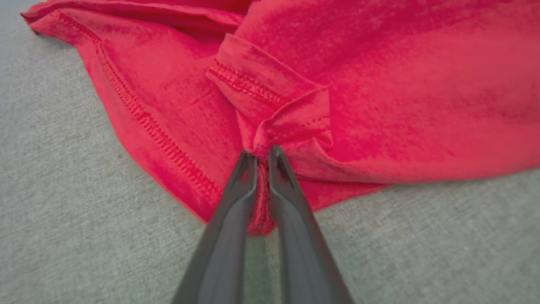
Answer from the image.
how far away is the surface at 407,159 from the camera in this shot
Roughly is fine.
10 cm.

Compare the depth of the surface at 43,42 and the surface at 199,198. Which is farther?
The surface at 43,42.

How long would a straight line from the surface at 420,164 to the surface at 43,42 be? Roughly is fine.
23 cm.

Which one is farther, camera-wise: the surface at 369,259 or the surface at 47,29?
The surface at 47,29.

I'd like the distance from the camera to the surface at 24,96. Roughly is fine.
12 cm.

